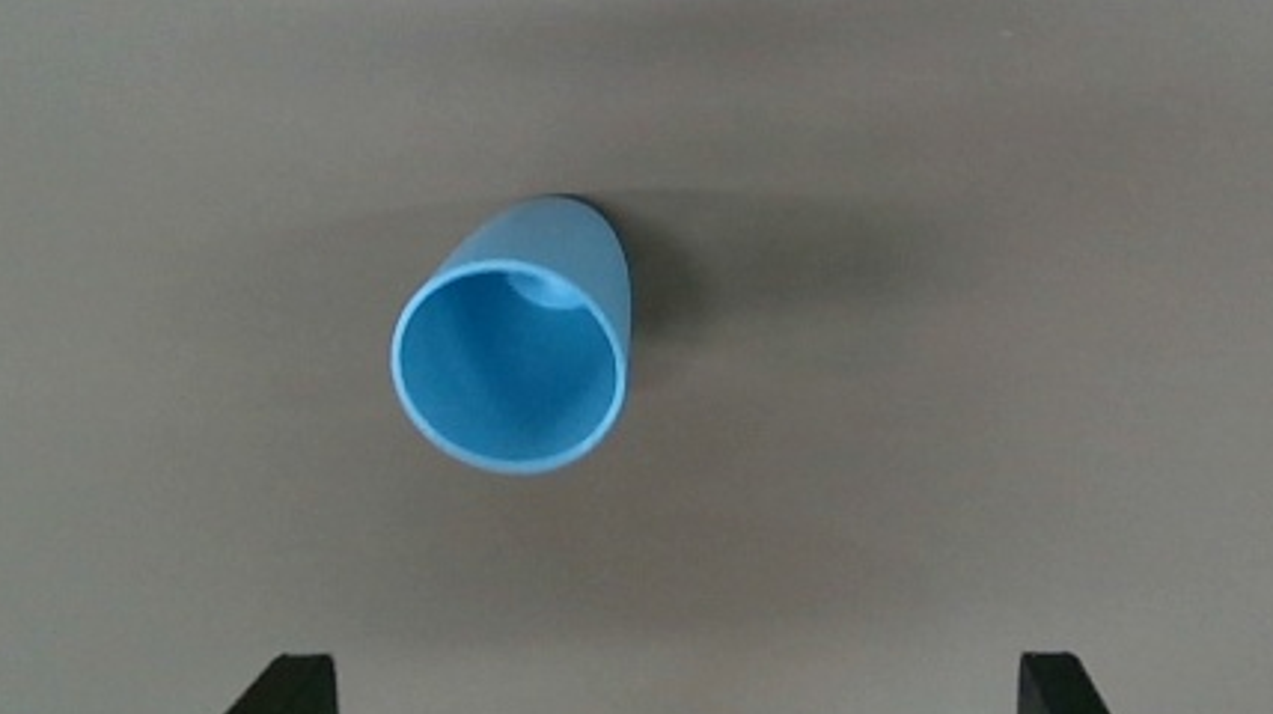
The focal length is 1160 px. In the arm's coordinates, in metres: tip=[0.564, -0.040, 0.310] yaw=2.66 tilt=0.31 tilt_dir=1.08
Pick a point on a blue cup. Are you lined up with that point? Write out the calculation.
Blue cup: pixel (513, 340)
Spot straight below the gripper: (727, 97)
Error right in the picture ≈ -0.090 m
Error up in the picture ≈ -0.094 m
Picture right, in the arm's axes = (cos(yaw), sin(yaw)) = (cos(2.66), sin(2.66)) = (-0.886, 0.463)
Picture up, in the arm's axes = (-sin(yaw), cos(yaw)) = (-0.463, -0.886)
Move = error right × picture right + error up × picture up = -0.090 × (-0.886, 0.463) + (-0.094) × (-0.463, -0.886) = (0.123, 0.042) m
Goal = tip + move = (0.564, -0.040) + (0.123, 0.042) = (0.687, 0.002) m
Distance to move = √(0.123² + 0.042²) = 0.130 m
Lined up (within 0.02 m)? 0.130 ≥ 0.02, so no
